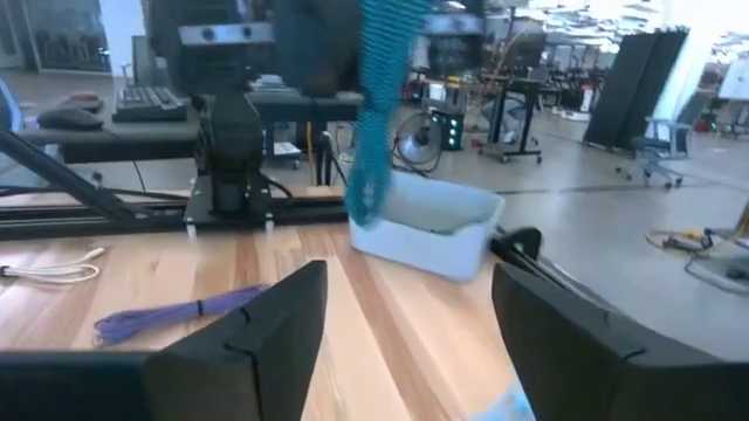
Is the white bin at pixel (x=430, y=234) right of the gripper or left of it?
right
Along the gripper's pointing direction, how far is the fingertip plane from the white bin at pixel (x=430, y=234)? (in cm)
around 33.6cm
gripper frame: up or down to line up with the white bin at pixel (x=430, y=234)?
down
